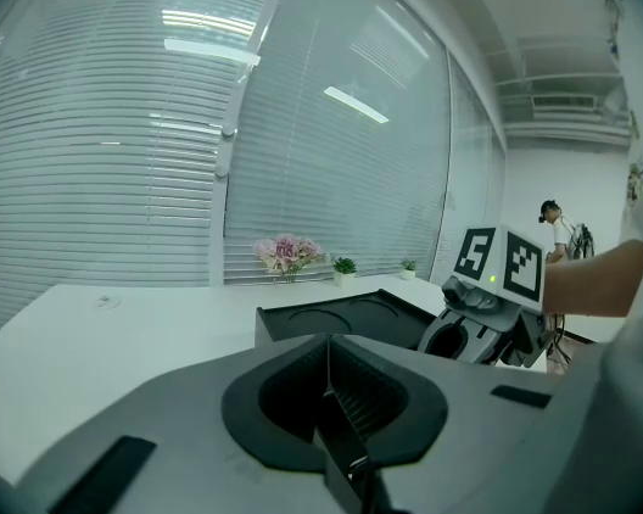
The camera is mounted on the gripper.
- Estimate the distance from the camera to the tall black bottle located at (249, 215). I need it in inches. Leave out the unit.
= Not found
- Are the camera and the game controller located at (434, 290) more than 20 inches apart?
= Not in view
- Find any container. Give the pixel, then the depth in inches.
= (345, 318), 10.3 inches
